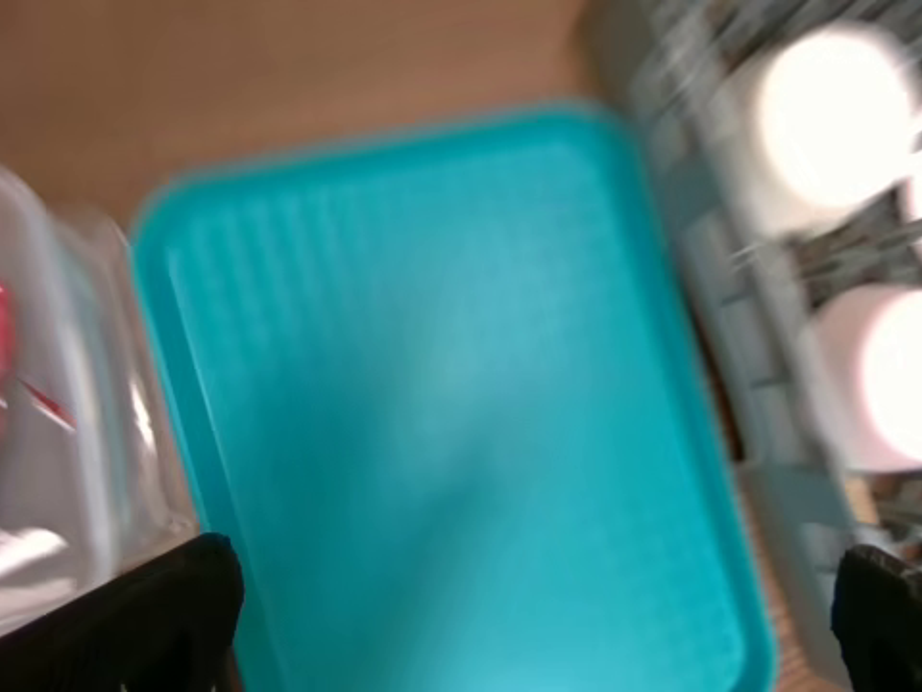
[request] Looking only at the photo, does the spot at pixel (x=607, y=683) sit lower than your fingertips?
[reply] yes
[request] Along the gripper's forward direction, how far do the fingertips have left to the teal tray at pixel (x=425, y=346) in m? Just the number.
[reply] 0.267
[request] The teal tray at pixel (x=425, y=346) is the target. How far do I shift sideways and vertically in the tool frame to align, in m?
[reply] left by 0.068; down by 0.093
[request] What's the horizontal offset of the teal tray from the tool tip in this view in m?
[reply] left by 0.068
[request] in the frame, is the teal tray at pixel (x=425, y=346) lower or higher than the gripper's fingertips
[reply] higher
